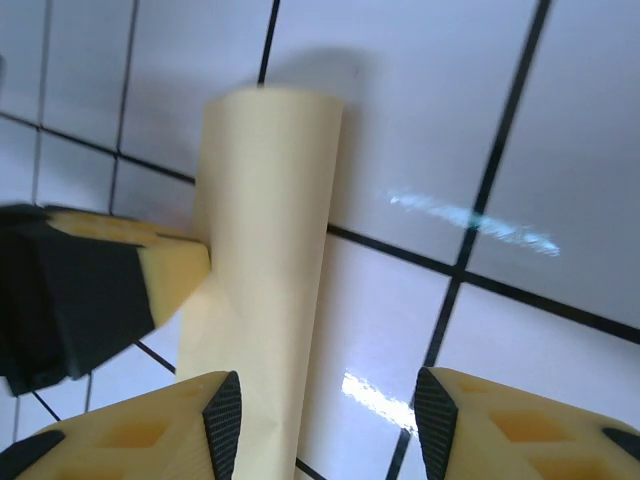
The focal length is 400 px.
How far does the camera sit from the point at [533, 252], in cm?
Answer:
Roughly 11.5 cm
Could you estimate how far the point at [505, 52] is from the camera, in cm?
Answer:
Roughly 11.6 cm
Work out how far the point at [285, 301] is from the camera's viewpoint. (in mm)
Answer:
Roughly 150 mm
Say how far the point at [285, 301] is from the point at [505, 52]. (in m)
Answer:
Roughly 0.109 m
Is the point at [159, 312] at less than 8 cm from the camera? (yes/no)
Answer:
No
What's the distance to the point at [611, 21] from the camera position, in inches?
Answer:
Roughly 4.0 in
